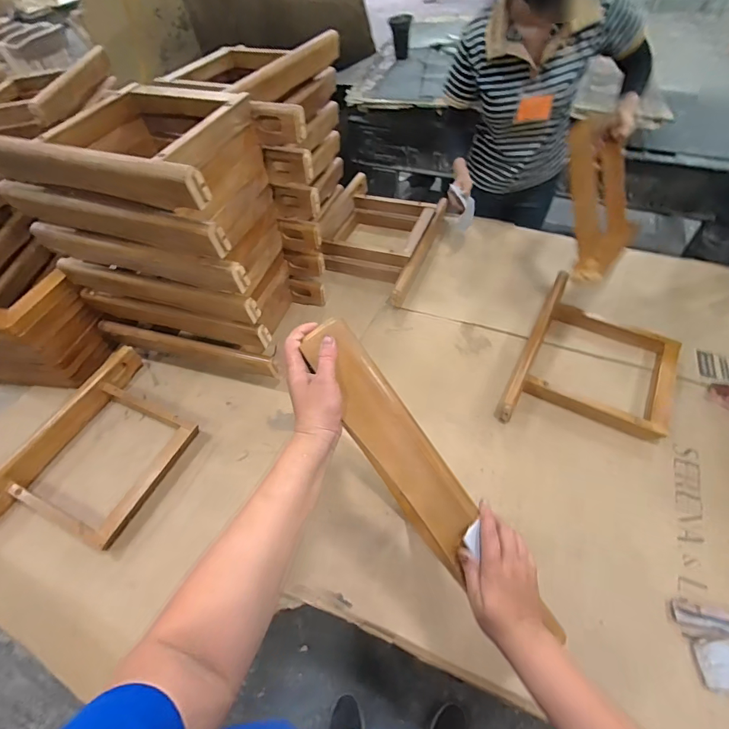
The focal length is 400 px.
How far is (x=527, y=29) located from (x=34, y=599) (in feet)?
5.540

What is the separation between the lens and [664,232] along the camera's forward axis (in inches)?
82.57

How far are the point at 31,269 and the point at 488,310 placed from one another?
144.5 cm

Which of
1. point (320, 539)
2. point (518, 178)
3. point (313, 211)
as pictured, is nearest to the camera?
point (320, 539)

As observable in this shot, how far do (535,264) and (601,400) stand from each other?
0.455 metres

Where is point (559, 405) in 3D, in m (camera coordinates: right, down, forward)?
(0.434, 0.091, 0.886)

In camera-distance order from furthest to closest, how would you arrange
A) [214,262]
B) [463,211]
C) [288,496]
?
[463,211], [214,262], [288,496]

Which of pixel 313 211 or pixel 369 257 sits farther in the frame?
pixel 369 257

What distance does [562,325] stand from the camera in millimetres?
1059

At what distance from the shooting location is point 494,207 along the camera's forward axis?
1418mm

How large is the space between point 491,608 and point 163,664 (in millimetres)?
321

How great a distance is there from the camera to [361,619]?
691 millimetres

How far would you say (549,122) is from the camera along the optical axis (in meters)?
1.099

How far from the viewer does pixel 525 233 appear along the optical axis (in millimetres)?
1267

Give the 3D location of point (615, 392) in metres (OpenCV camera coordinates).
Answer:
(0.609, 0.067, 0.963)

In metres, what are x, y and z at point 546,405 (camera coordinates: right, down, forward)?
(0.411, 0.093, 0.896)

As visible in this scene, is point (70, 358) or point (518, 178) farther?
point (518, 178)

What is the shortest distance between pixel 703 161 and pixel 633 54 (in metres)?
0.655

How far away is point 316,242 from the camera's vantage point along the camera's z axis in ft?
3.296

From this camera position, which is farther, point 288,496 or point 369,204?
point 369,204

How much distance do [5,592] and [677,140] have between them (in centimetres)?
236.7

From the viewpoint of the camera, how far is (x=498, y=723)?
3.437 ft

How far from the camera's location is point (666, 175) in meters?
1.600
